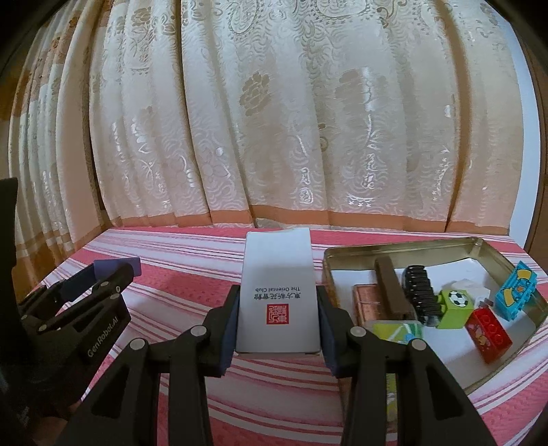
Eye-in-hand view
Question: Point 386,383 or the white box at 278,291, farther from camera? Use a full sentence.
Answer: Comparing the white box at 278,291 and point 386,383, the more distant object is the white box at 278,291.

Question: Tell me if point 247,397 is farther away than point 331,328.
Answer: Yes.

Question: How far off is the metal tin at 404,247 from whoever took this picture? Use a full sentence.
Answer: The metal tin at 404,247 lies at roughly 243 mm from the camera.

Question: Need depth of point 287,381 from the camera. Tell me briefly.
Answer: In camera coordinates, point 287,381 has a depth of 146 mm.

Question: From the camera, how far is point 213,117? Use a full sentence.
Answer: In this image, the depth of point 213,117 is roughly 313 mm.

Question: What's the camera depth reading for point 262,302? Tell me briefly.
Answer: Point 262,302 has a depth from the camera of 103 mm.

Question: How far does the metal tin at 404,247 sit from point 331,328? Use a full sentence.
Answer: A straight line from point 331,328 to the metal tin at 404,247 would be 222 mm long.

